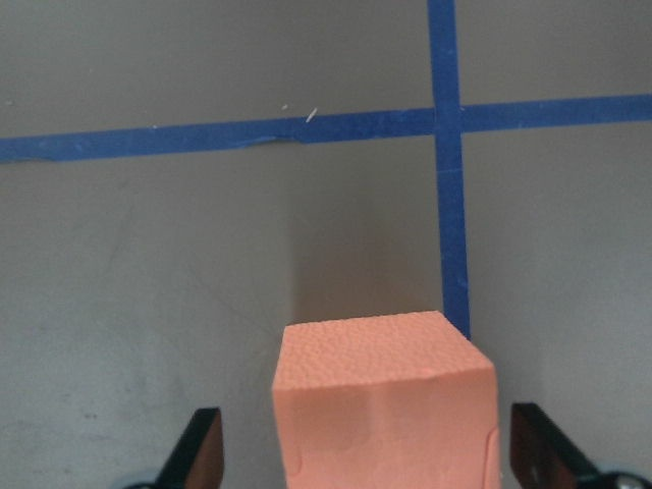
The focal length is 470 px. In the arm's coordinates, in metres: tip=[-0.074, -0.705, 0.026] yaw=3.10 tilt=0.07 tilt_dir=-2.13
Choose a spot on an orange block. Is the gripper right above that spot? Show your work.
Orange block: pixel (385, 402)
Going straight down, the gripper lands at: (363, 416)
Error right in the picture ≈ 0.002 m
Error up in the picture ≈ 0.019 m
Picture right, in the arm's axes = (cos(yaw), sin(yaw)) = (cos(3.10), sin(3.10)) = (-0.999, 0.042)
Picture up, in the arm's axes = (-sin(yaw), cos(yaw)) = (-0.042, -0.999)
Move = error right * picture right + error up * picture up = 0.002 * (-0.999, 0.042) + 0.019 * (-0.042, -0.999) = (-0.003, -0.019) m
Target = tip + move = (-0.074, -0.705) + (-0.003, -0.019) = (-0.077, -0.724) m
Distance to move = sqrt((-0.003)^2 + (-0.019)^2) = 0.019 m
Lined up (within 0.02 m)? 0.019 < 0.02, so yes
